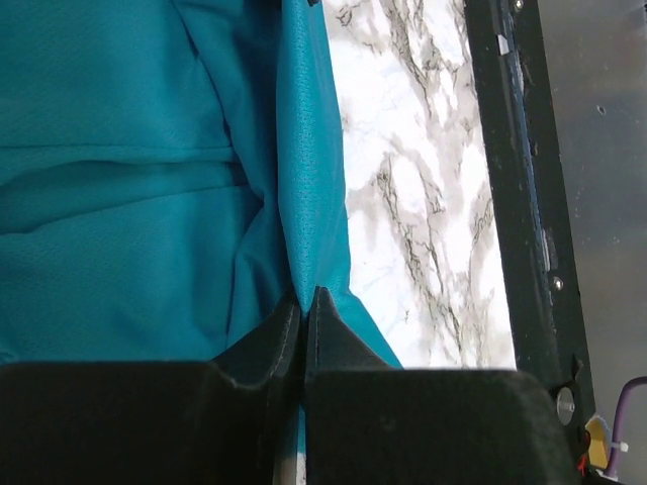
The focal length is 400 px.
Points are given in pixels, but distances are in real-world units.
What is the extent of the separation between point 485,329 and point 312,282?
0.641 ft

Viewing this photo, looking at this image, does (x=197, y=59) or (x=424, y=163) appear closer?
(x=197, y=59)

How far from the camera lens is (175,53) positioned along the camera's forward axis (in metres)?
0.15

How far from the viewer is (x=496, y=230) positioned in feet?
0.96

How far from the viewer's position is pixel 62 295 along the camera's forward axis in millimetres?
122

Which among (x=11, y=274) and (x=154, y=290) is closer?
(x=11, y=274)

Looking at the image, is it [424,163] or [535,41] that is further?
[535,41]

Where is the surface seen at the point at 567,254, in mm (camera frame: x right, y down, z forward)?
(222, 6, 360)

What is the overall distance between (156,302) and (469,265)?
0.20m

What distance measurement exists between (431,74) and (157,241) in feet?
0.68

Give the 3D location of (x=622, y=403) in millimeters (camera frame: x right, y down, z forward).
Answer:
(287, 151, 379)

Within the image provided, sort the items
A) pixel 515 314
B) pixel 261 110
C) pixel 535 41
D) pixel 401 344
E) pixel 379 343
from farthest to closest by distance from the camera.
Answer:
pixel 535 41 → pixel 515 314 → pixel 401 344 → pixel 379 343 → pixel 261 110

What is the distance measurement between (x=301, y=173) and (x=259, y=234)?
3.9 cm

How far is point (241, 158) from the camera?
0.16 meters

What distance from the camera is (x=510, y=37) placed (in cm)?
32.5

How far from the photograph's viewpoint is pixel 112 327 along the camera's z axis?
13.0 cm

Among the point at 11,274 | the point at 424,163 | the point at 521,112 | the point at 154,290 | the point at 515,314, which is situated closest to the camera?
the point at 11,274

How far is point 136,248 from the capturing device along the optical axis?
13.4 cm

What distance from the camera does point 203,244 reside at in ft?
0.49

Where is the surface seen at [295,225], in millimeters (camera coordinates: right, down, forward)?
(-10, -7, 126)

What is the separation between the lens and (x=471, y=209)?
0.27m

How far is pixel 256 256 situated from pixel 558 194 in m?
0.32

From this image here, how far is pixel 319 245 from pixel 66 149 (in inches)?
3.39
